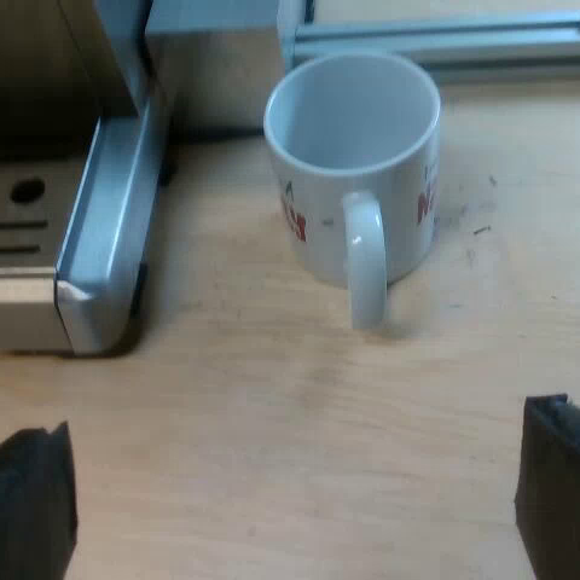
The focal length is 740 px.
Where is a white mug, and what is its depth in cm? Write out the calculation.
Pixel: (353, 133)
Endpoints: (343, 286), (355, 53)
Size in pixels = √((355 − 343)² + (286 − 53)²) = 233 px
Real size ≈ 11.9 cm
Depth = focal length × real size ÷ size in pixels = 740 × 11.9 ÷ 233 = 37.8 cm
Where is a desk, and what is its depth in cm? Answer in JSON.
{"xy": [277, 411], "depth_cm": 37.2}
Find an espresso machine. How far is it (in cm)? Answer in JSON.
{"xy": [109, 230], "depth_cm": 38.3}
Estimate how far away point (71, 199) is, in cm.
39.4
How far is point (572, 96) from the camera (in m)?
0.460
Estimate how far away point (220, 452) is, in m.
0.364
